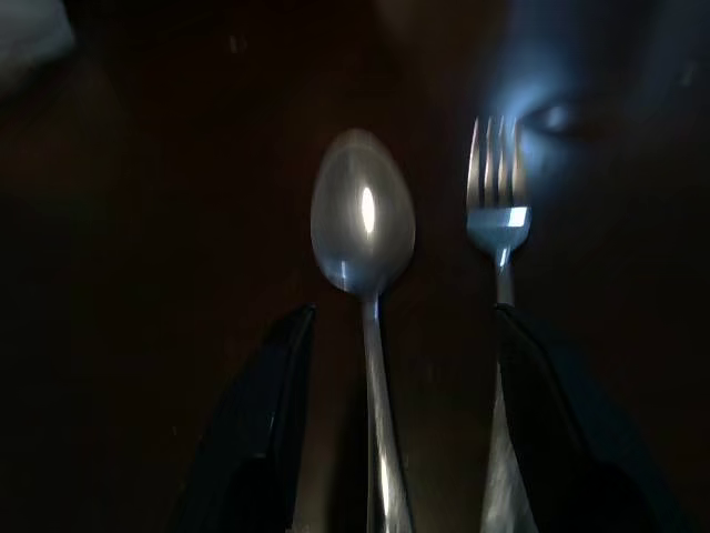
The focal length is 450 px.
Pixel (369,399) has a depth from the camera of 5.0 in.
The scene depth at pixel (504,151) is 6.8 in.
Between pixel (356,494) and pixel (458,268), the lens is nearest to pixel (356,494).
Pixel (356,494) and pixel (549,344) sit about 2.6 in from each other.
The scene depth at pixel (406,199) is 6.2 in.
Pixel (549,344) lies at roughly 3.2 in from the camera.
Pixel (458,268) lies at a distance from pixel (369,399) of about 2.1 in.
The picture puts pixel (196,462) at a depth of 2.5 in.
